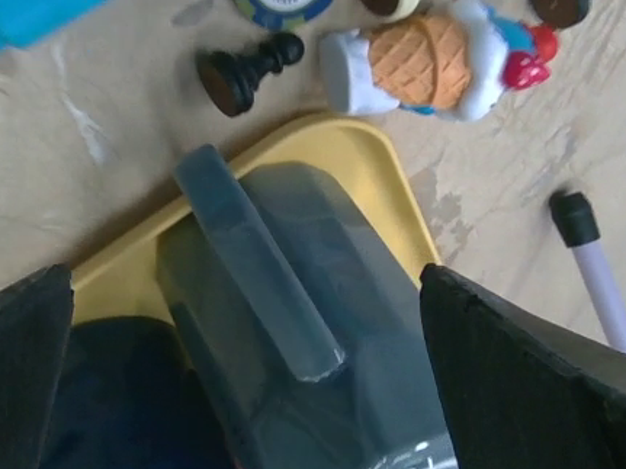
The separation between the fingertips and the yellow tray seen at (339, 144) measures 10.5 cm.
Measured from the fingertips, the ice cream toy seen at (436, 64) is 10.1 cm away.
